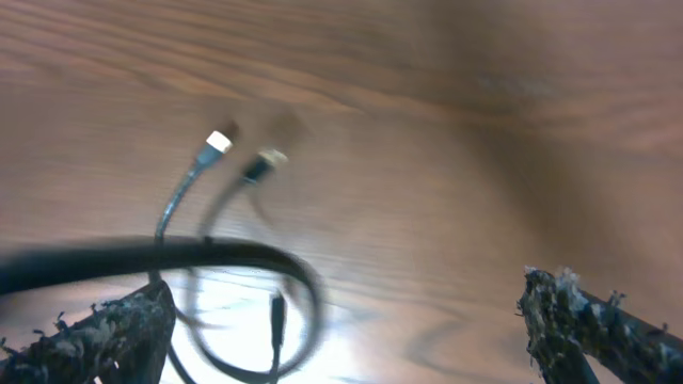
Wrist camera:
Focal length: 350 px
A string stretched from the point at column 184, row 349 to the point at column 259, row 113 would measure 8.7 inches.
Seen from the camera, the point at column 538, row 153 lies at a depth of 13.0 inches.
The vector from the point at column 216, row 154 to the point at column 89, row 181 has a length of 4.4 inches.
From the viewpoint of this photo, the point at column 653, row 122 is 13.3 inches away.
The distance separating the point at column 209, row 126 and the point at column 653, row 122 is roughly 16.8 inches.
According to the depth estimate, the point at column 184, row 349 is 11.9 inches from the camera.
